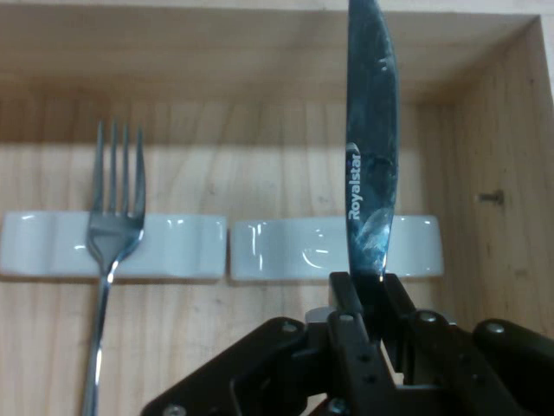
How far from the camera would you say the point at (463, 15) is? Roughly 22.9 cm.
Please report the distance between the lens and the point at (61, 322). Roughly 27.2 cm.
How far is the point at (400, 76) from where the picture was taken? Roughly 28.2 cm.
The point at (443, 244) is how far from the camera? Roughly 29.2 cm.
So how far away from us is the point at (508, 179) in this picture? Roughly 25.3 cm.
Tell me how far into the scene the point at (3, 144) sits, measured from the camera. Roughly 29.3 cm.
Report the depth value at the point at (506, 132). Roughly 25.5 cm.
